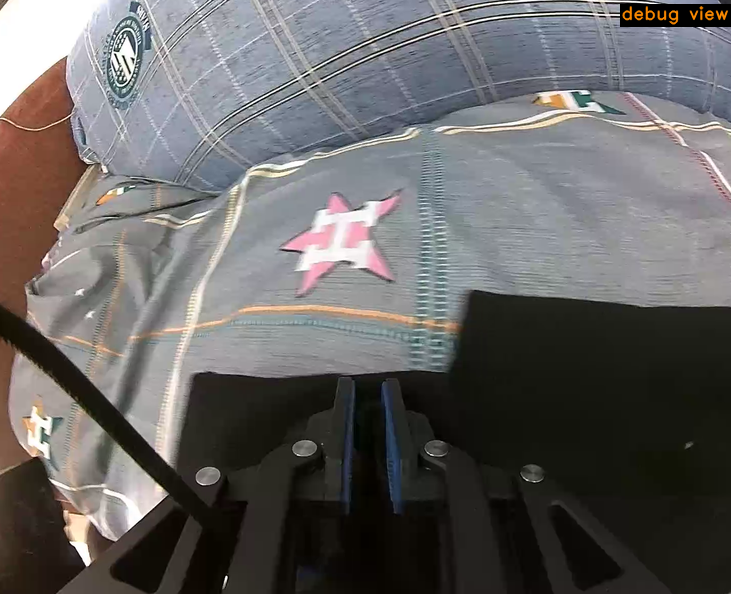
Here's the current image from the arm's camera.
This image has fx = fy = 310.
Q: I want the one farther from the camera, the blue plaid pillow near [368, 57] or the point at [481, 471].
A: the blue plaid pillow near [368, 57]
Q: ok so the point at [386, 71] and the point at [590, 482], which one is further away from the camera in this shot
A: the point at [386, 71]
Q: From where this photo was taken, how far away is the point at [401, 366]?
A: ~15.6 cm
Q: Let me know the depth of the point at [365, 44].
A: ~22.6 cm
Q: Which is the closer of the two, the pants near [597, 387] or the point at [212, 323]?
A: the pants near [597, 387]
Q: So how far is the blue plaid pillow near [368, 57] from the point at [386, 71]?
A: ~2.3 cm
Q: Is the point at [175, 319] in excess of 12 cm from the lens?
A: yes
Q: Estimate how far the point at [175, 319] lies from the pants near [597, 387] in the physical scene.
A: ~35.2 cm
